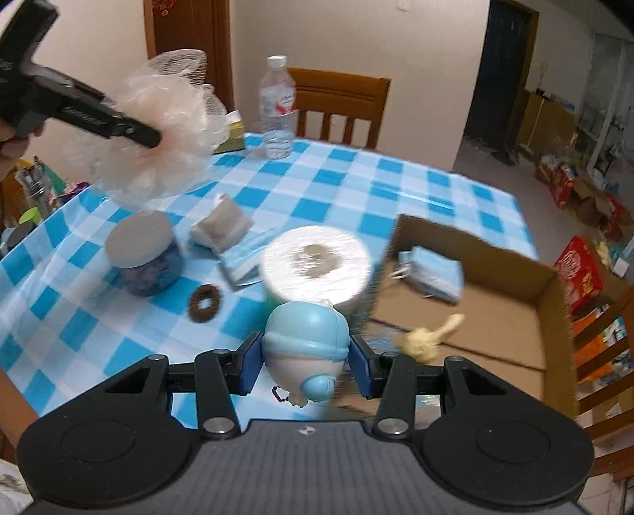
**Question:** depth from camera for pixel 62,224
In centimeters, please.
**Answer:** It's roughly 40.8 centimeters from the lens.

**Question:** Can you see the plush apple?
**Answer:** No.

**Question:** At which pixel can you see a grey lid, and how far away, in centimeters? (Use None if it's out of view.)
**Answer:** 145,254, 30.7 centimeters

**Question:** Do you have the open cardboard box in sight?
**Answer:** Yes.

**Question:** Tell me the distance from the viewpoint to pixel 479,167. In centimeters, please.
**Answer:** Maybe 234.6 centimeters.

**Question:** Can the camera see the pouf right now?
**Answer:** No.

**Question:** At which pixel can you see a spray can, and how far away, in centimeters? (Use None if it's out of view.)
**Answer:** None

